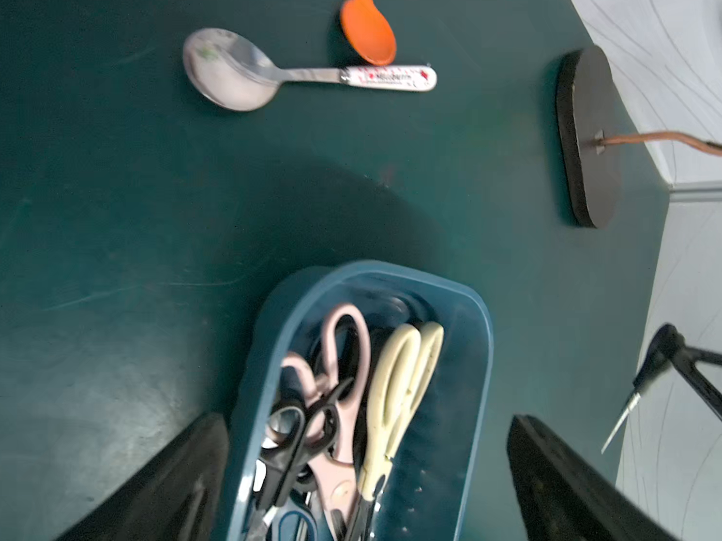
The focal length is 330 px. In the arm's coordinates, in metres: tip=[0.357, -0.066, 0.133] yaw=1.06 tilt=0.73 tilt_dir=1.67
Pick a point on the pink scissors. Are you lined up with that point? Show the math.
Pink scissors: pixel (332, 466)
Going straight down, the gripper lands at: (248, 329)
Error right in the picture ≈ 0.042 m
Error up in the picture ≈ -0.084 m
Picture right, in the arm's axes = (cos(yaw), sin(yaw)) = (cos(1.06), sin(1.06)) = (0.489, 0.872)
Picture up, in the arm's axes = (-sin(yaw), cos(yaw)) = (-0.872, 0.489)
Move = error right · picture right + error up · picture up = 0.042 · (0.489, 0.872) + (-0.084) · (-0.872, 0.489) = (0.094, -0.004) m
Goal = tip + move = (0.357, -0.066) + (0.094, -0.004) = (0.451, -0.070) m
Length of the move = √(0.094² + (-0.004)²) = 0.094 m
Lined up (within 0.02 m)? 0.094 ≥ 0.02, so no
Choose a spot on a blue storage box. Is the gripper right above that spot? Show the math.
Blue storage box: pixel (284, 321)
Going straight down, the gripper lands at: (248, 329)
Error right in the picture ≈ -0.003 m
Error up in the picture ≈ 0.020 m
Picture right, in the arm's axes = (cos(yaw), sin(yaw)) = (cos(1.06), sin(1.06)) = (0.489, 0.872)
Picture up, in the arm's axes = (-sin(yaw), cos(yaw)) = (-0.872, 0.489)
Move = error right · picture right + error up · picture up = -0.003 · (0.489, 0.872) + 0.020 · (-0.872, 0.489) = (-0.019, 0.007) m
Goal = tip + move = (0.357, -0.066) + (-0.019, 0.007) = (0.338, -0.059) m
Length of the move = √((-0.019)² + 0.007²) = 0.02025 m
Lined up (within 0.02 m)? 0.02025 ≥ 0.02, so no
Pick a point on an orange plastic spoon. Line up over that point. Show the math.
Orange plastic spoon: pixel (365, 25)
Going straight down, the gripper lands at: (248, 329)
Error right in the picture ≈ 0.075 m
Error up in the picture ≈ 0.179 m
Picture right, in the arm's axes = (cos(yaw), sin(yaw)) = (cos(1.06), sin(1.06)) = (0.489, 0.872)
Picture up, in the arm's axes = (-sin(yaw), cos(yaw)) = (-0.872, 0.489)
Move = error right · picture right + error up · picture up = 0.075 · (0.489, 0.872) + 0.179 · (-0.872, 0.489) = (-0.119, 0.153) m
Goal = tip + move = (0.357, -0.066) + (-0.119, 0.153) = (0.238, 0.087) m
Length of the move = √((-0.119)² + 0.153²) = 0.194 m
Lined up before moving (within 0.02 m)? 0.194 ≥ 0.02, so no
